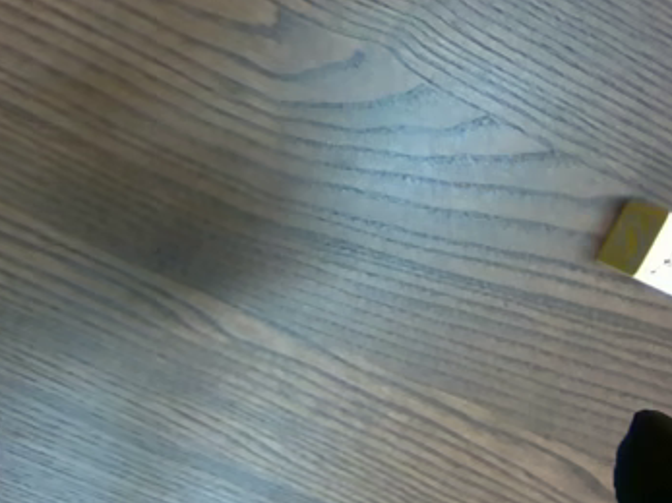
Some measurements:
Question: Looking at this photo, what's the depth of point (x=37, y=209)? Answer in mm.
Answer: 253 millimetres

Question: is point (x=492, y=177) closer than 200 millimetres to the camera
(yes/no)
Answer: no

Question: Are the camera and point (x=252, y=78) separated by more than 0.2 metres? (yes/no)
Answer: yes

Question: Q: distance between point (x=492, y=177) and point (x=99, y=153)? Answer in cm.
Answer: 16.8 centimetres

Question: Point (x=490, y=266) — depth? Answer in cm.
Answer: 28.7 centimetres

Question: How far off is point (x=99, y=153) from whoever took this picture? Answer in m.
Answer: 0.252 metres

